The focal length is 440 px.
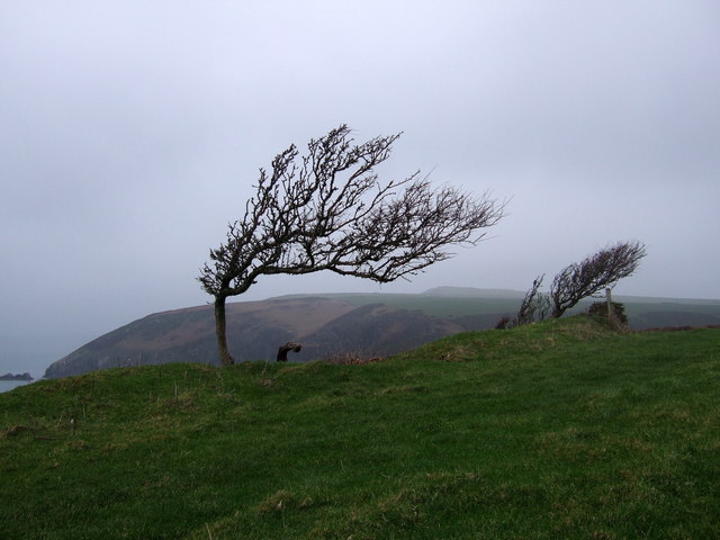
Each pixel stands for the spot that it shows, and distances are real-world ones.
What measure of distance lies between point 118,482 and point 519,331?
23.1 metres

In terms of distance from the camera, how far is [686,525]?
4.99m

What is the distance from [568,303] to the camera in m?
46.2

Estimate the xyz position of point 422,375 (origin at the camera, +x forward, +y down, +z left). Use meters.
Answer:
(18.69, 4.43, -2.63)

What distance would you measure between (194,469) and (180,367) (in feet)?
32.7

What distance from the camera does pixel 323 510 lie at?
6.64 m

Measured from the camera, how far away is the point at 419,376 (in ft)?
60.8

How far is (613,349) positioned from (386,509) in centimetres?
1998

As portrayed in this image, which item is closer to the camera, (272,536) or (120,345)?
(272,536)

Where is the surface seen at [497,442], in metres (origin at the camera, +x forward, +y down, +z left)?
(9.30, 3.62, -2.89)

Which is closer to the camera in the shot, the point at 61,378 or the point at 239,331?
the point at 61,378

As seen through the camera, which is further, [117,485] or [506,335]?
[506,335]

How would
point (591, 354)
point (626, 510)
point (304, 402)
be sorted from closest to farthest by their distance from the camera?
1. point (626, 510)
2. point (304, 402)
3. point (591, 354)

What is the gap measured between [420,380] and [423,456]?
8878 mm

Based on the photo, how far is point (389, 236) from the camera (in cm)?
2147

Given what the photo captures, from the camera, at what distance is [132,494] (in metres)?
8.23

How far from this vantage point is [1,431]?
12.2m

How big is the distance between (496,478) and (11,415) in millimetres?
14619

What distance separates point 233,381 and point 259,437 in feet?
19.6

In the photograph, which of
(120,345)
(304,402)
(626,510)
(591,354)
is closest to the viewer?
(626,510)

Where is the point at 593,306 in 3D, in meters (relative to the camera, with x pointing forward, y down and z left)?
(36.03, 2.97, -18.96)

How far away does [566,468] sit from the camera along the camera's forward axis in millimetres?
7102

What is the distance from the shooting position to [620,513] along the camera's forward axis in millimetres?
5316
